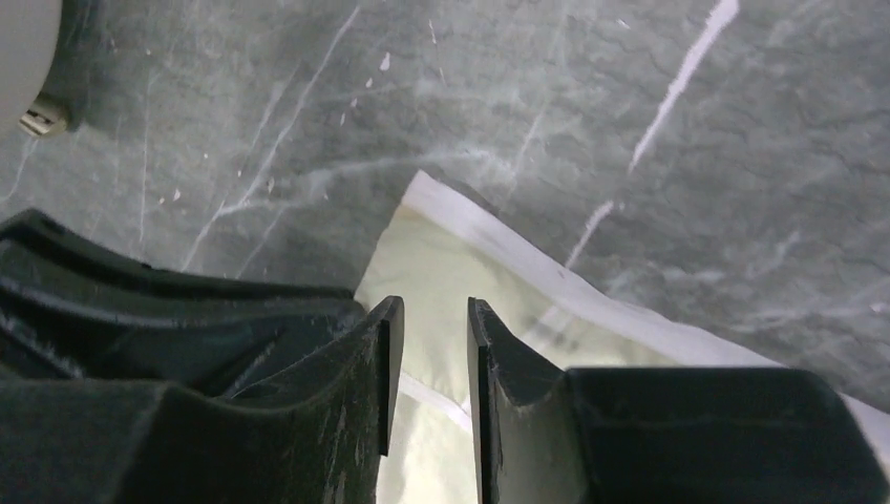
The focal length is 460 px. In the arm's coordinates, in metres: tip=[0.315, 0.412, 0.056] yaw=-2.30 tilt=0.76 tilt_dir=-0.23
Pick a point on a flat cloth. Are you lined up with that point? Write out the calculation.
Flat cloth: pixel (441, 261)
Where the gripper would land if lowered straight down: (480, 276)
Error right in the image ≈ -0.017 m
Error up in the image ≈ 0.004 m
Image right, in the arm's axes = (cos(yaw), sin(yaw)) = (cos(-2.30), sin(-2.30)) = (-0.666, -0.746)
Image up, in the arm's axes = (-sin(yaw), cos(yaw)) = (0.746, -0.666)
Move = error right × image right + error up × image up = -0.017 × (-0.666, -0.746) + 0.004 × (0.746, -0.666) = (0.014, 0.010) m
New position = tip + move = (0.315, 0.412) + (0.014, 0.010) = (0.329, 0.422) m
Distance to move = √(0.014² + 0.010²) = 0.017 m
Lined up (within 0.02 m)? 0.017 < 0.02, so yes
